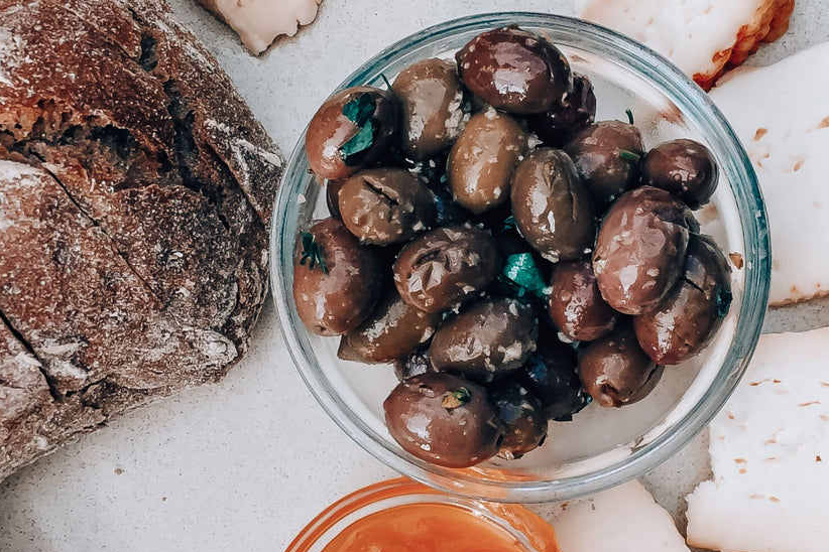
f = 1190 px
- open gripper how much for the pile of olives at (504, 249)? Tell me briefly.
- About 8.4 cm across.
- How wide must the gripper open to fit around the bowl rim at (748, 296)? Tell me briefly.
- 10.5 cm, roughly.
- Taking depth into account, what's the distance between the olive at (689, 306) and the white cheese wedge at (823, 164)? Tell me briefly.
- 8.7 cm or so.
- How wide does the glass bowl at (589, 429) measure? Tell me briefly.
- Just about 10.4 cm.
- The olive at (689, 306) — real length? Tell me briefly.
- Somewhere around 2.4 cm.
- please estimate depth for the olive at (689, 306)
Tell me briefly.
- It's 22.0 cm away.
